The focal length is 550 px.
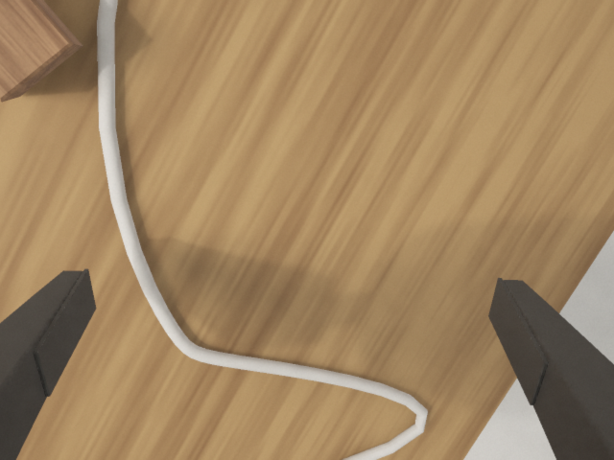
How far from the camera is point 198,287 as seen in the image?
0.567ft

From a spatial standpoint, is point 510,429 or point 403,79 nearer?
point 403,79

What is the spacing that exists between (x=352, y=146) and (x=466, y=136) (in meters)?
0.040

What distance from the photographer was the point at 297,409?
0.196 meters

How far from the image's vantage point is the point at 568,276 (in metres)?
0.212

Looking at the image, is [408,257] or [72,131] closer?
[72,131]

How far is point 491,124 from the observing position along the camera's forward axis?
0.184 m

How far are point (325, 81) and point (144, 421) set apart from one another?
0.409ft

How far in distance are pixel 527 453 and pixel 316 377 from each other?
4.36 inches

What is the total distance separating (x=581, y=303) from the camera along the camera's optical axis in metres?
0.218

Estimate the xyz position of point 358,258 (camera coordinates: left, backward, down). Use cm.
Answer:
(-1.7, -18.5, 1.0)

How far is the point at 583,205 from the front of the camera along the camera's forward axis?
0.204 metres

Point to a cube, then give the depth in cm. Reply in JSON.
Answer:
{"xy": [5, 41], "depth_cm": 12.1}

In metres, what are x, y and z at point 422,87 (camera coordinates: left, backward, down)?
(-0.036, -0.174, -0.045)

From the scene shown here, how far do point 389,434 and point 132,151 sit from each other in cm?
14.1

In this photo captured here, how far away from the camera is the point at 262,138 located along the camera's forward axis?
16.5 centimetres

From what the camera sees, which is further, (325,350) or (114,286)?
(325,350)

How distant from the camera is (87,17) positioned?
0.143m
